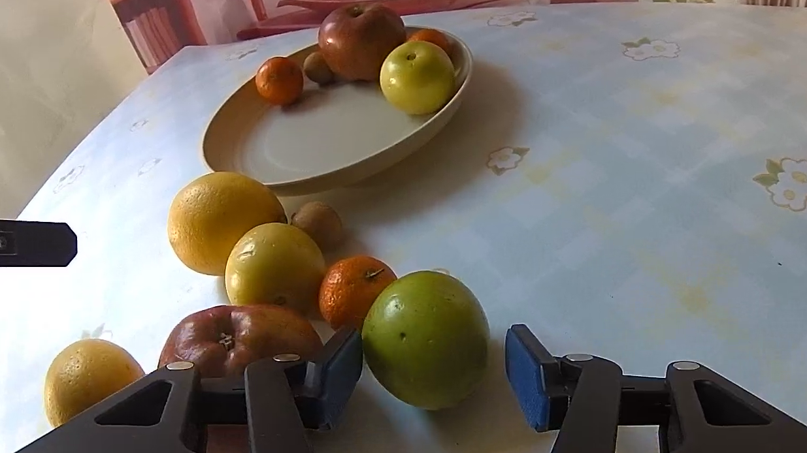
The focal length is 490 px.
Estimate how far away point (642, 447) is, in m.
0.133
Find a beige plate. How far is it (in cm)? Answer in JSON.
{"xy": [342, 134], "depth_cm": 31.7}
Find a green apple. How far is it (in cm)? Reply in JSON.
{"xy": [425, 331], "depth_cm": 13.0}
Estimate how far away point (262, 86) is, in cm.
35.0
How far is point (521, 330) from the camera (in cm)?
12.9
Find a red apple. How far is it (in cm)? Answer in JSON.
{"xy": [356, 34], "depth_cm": 32.4}
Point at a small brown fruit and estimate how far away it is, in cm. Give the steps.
Location: (316, 217)
Endpoints: (302, 207), (340, 241)
Size in pixels = sqrt((340 - 302)^2 + (241 - 207)^2) = 51 px
Physical size: about 2.6 cm
Distance = focal length * physical size / size in pixels = 490 * 2.6 / 51 = 25.0 cm
